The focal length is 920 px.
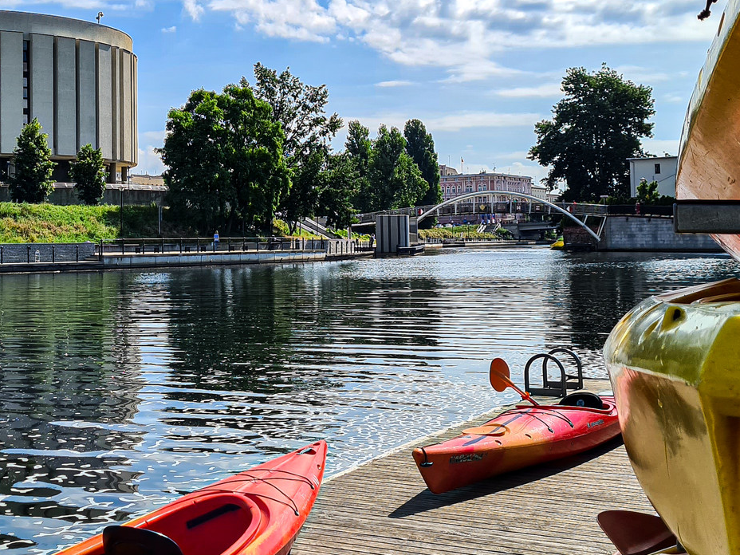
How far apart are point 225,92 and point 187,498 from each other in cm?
7019

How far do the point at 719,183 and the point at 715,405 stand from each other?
186 cm

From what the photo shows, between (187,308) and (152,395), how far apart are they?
1746 cm

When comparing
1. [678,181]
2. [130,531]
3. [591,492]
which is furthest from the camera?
[591,492]

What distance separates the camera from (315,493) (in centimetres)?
852

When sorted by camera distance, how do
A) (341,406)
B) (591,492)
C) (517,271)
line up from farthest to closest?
(517,271), (341,406), (591,492)

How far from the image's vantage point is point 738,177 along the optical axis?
420 cm

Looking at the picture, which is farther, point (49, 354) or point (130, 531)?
point (49, 354)

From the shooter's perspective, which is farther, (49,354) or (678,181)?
(49,354)

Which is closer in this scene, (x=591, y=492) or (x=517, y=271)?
(x=591, y=492)

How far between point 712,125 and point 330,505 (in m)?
6.59

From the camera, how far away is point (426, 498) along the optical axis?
9.89m

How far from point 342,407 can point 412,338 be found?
10884 mm

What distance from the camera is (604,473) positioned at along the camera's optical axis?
432 inches

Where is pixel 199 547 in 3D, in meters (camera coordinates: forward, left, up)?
(7.56, 1.39, -2.17)

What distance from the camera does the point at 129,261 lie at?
59.2 meters

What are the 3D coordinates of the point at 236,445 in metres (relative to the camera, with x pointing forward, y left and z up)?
(14.28, 2.07, -2.55)

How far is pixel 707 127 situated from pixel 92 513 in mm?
8720

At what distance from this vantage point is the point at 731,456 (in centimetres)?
284

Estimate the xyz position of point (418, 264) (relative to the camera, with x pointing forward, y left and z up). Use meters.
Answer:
(76.69, -3.69, 1.17)

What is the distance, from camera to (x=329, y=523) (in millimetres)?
9066

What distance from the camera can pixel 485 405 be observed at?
17988mm

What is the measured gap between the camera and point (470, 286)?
51.3 m
